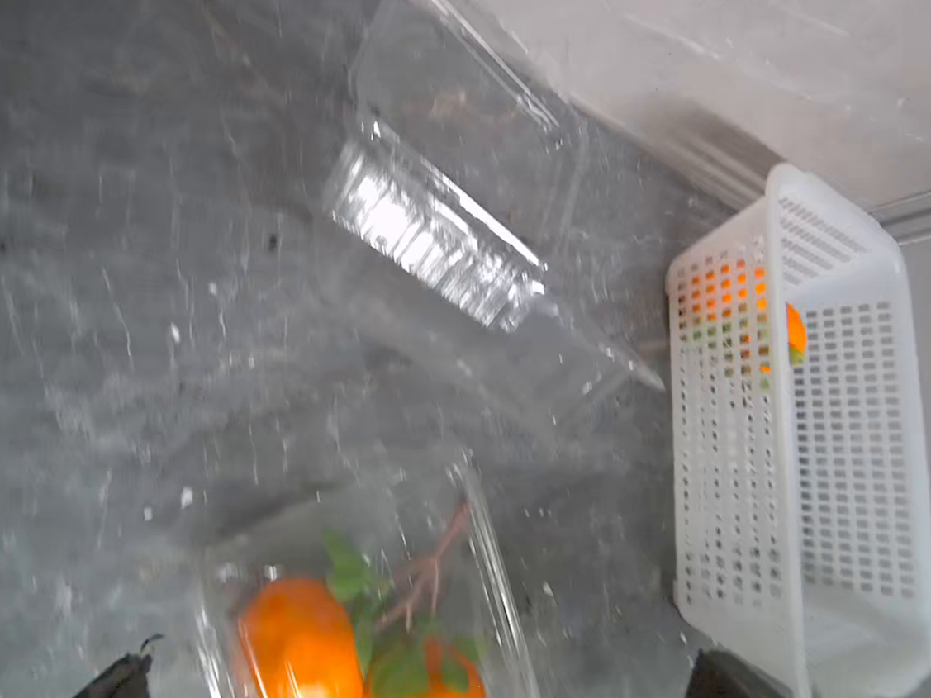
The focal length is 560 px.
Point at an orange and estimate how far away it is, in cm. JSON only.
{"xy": [297, 633], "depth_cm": 21.5}
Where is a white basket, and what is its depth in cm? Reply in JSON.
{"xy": [843, 492], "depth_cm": 52.2}
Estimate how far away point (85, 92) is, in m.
0.239
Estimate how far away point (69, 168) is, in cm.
23.3
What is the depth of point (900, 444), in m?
0.498
